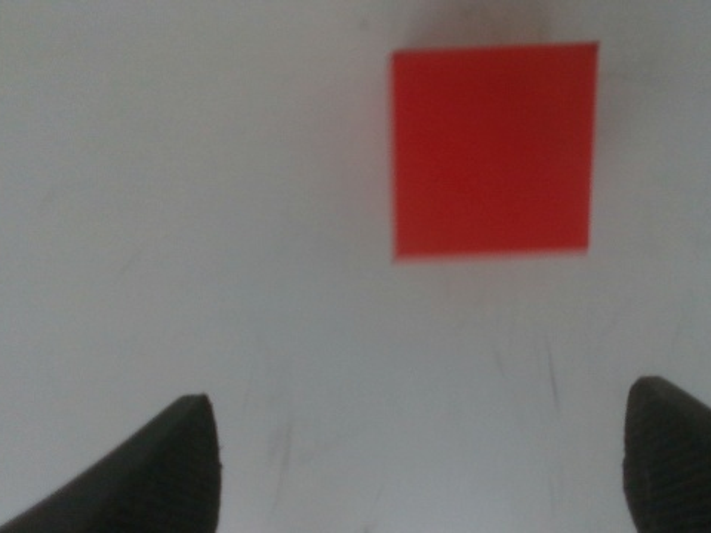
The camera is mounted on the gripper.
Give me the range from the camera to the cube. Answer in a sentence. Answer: The cube has a depth from the camera of 16.5 cm.
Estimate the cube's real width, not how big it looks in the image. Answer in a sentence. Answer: Side to side, the width of the cube is about 5.0 cm.
